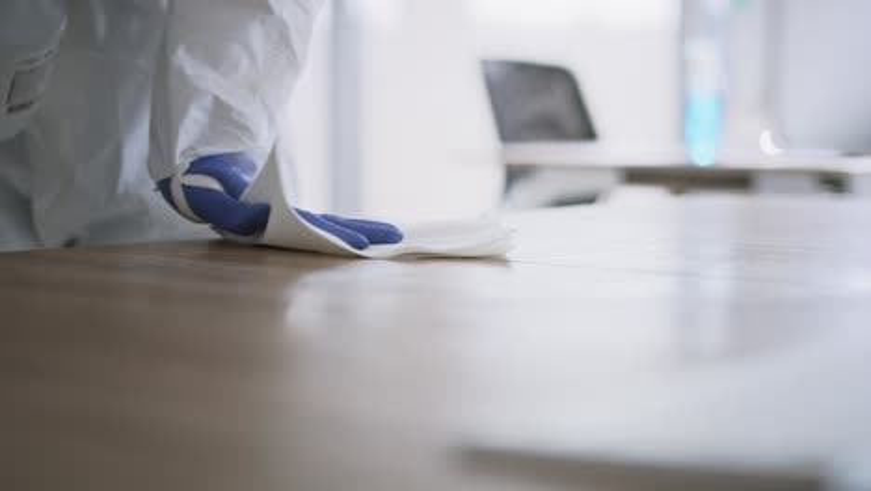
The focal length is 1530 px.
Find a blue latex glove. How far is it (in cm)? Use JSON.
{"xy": [257, 212], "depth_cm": 126.3}
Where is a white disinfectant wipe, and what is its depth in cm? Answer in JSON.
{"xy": [408, 246], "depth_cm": 121.1}
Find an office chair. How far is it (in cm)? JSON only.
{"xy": [542, 121], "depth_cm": 489.4}
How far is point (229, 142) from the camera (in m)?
1.381
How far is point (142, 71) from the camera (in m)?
1.586
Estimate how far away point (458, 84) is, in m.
5.839
